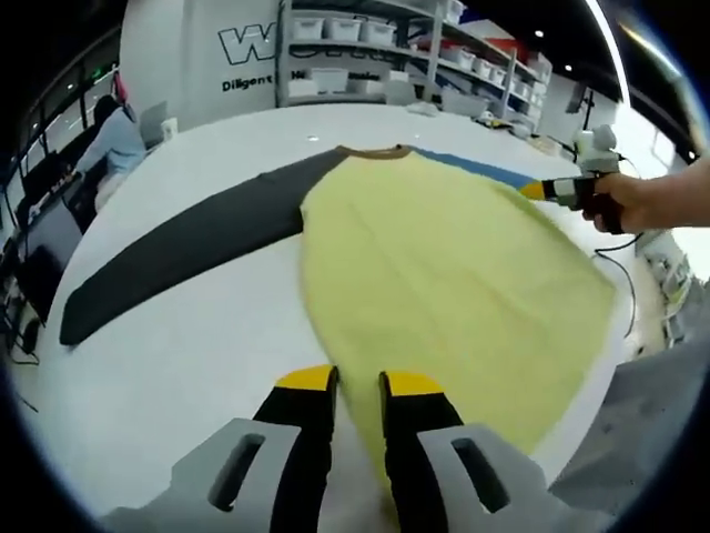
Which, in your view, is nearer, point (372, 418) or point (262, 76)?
point (372, 418)

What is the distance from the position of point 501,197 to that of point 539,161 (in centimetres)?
63.0

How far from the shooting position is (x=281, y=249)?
18.9 cm

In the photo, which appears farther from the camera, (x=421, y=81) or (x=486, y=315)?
(x=421, y=81)

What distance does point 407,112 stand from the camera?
82.9cm

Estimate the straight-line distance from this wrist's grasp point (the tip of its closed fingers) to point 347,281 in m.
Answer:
0.059

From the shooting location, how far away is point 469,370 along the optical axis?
0.124m

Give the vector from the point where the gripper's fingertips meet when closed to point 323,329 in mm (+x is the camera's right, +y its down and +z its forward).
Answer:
(-20, -11, 16)

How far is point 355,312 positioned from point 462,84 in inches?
158.28

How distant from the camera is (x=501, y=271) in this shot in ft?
0.619

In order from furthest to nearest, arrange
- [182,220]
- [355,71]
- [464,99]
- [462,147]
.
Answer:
[355,71] → [464,99] → [462,147] → [182,220]

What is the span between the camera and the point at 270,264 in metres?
0.176

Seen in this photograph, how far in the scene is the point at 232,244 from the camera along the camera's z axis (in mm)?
187

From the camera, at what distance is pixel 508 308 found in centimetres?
16.0

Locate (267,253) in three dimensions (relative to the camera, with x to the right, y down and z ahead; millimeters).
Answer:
(-76, -9, 184)

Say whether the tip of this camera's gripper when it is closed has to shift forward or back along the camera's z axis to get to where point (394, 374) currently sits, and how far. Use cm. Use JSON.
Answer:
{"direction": "back", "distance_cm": 2.2}

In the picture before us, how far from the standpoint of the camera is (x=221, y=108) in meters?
1.716

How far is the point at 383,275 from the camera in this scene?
0.175m

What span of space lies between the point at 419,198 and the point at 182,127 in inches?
99.94

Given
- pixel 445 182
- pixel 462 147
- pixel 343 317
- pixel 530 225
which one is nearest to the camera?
pixel 343 317

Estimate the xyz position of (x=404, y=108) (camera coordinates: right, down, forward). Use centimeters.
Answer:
(21.7, -76.1, 94.8)

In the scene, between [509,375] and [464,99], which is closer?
[509,375]

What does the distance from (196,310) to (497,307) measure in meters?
0.227

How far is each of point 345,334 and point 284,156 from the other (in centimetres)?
32.5

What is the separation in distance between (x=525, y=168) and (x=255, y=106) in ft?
8.301

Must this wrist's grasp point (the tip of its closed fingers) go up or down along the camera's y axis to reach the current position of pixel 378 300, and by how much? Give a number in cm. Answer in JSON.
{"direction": "up", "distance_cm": 2.6}

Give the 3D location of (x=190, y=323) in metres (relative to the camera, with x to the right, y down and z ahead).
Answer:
(-0.119, 0.041, 0.131)
